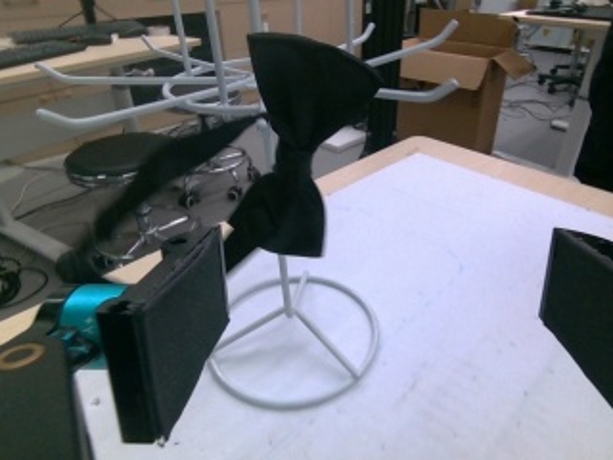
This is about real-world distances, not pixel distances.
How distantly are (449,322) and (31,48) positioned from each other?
149.7 centimetres

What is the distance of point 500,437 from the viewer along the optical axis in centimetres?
25.6

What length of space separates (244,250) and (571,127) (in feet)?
6.45

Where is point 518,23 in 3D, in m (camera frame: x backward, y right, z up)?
(-1.705, 0.911, 0.888)

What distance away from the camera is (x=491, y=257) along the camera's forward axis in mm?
410

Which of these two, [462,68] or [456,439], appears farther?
[462,68]

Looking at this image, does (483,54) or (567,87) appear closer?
(483,54)

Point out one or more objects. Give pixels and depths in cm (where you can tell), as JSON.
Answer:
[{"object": "bow tie", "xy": [295, 144]}, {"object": "rack", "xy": [295, 340], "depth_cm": 33.5}]

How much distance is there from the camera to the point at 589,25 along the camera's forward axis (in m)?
1.44

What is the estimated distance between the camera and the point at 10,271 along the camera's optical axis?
144.8 centimetres

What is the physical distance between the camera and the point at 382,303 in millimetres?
363

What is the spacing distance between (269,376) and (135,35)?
1.66m

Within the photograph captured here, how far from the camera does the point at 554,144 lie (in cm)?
219.9

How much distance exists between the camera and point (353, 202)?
0.52 metres

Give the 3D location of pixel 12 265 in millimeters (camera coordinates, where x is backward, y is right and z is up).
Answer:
(-1500, -996, -121)

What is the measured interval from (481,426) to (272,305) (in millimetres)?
190

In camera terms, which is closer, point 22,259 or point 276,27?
point 22,259

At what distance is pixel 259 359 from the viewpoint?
32.2cm
